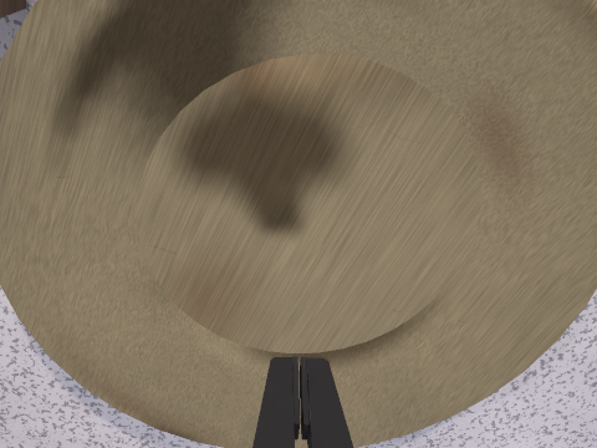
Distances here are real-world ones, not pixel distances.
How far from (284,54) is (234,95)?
0.058 feet

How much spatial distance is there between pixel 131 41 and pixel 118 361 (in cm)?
10.7

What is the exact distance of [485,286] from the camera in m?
0.179

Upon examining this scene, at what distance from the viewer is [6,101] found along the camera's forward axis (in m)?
0.126

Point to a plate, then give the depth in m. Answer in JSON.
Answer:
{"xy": [305, 197], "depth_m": 0.160}

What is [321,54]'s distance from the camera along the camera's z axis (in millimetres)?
139

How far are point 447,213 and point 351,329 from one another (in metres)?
0.055

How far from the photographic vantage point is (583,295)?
174 millimetres

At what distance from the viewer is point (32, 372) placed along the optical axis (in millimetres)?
192

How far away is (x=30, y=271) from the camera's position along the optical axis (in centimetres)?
15.3

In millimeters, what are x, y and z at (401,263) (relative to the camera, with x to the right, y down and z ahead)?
(35, 13, 176)

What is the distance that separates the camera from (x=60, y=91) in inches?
5.07

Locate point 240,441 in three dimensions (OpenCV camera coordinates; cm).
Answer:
(-2.2, 8.3, 19.7)

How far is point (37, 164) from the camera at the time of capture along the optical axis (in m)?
0.138

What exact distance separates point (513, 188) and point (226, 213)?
8.8cm
